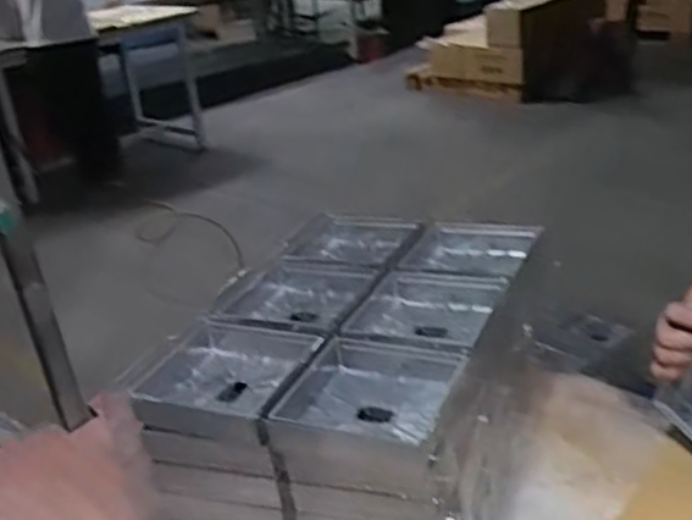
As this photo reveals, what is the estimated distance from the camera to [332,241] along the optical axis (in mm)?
1109

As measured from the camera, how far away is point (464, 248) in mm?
1038

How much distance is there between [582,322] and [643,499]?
3.256 ft

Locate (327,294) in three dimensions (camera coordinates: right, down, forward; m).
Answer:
(-0.022, 0.042, 0.968)

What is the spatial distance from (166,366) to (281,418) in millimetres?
172

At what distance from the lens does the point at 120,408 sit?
0.764m

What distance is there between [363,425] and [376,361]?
0.094 metres

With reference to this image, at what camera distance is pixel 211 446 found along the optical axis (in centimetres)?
75.8

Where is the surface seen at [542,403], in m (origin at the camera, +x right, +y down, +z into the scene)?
(0.241, 0.176, 0.986)

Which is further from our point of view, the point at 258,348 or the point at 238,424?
the point at 258,348

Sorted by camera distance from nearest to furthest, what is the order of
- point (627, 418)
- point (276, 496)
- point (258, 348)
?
1. point (276, 496)
2. point (258, 348)
3. point (627, 418)

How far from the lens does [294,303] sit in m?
0.969

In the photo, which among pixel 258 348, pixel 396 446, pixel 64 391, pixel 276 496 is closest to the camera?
pixel 396 446

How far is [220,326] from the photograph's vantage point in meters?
0.867

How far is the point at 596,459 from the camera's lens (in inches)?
34.71

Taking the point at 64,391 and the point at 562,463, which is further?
the point at 64,391

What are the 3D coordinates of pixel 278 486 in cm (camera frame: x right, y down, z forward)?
(-6.0, 20.3, 72.0)

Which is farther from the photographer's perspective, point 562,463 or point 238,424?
point 562,463

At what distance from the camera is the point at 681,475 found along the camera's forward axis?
0.840 metres

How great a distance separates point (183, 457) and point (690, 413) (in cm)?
54.4

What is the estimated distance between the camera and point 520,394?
0.995 meters

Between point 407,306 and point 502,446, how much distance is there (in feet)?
0.623
